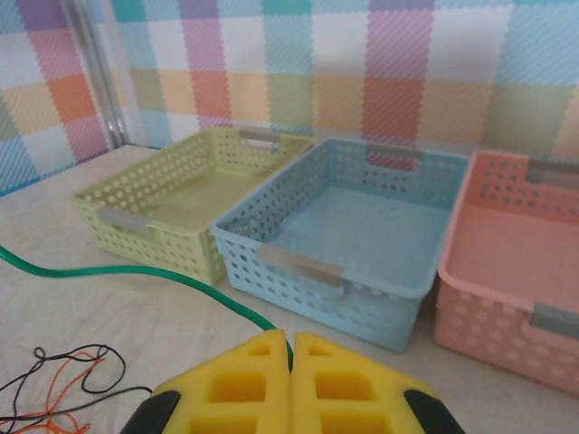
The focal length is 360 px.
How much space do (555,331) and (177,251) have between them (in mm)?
331

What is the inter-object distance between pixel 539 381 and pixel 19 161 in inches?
34.44

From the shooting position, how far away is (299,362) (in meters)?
0.073

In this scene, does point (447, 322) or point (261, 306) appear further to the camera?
point (261, 306)

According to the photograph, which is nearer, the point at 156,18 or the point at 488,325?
the point at 488,325

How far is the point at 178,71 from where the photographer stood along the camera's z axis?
70.3cm

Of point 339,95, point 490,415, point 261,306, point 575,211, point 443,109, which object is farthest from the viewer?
point 339,95

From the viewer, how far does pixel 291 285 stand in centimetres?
33.0

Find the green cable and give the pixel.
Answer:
(136, 269)

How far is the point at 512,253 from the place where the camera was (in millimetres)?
412

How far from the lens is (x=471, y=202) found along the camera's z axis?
493 mm

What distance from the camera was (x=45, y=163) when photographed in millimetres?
743

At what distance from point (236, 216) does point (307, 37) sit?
0.340m

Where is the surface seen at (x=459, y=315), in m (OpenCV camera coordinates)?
(0.136, 0.076, 0.277)

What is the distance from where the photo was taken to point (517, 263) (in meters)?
0.396

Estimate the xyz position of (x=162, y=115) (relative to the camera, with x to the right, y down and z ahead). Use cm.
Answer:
(-27.1, -22.7, 78.2)

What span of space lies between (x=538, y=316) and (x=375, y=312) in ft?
0.365

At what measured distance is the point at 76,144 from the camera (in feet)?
2.604
